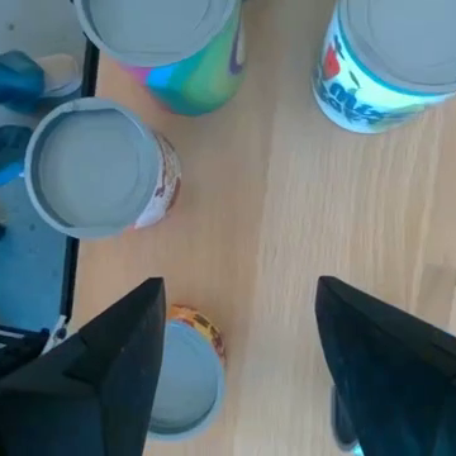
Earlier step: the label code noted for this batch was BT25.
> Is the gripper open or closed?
The gripper is open.
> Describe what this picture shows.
Several containers with grey tops and colourful labels stand on a light wooden surface, seen from above between two dark gripper fingers.
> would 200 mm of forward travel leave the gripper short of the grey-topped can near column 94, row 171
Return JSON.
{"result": false}
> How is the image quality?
Evenly lit but slightly blurry
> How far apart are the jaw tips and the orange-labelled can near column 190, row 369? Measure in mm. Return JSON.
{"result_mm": 120}
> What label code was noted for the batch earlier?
The label code noted was BT25.
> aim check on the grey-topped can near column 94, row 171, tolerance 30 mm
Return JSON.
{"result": false}
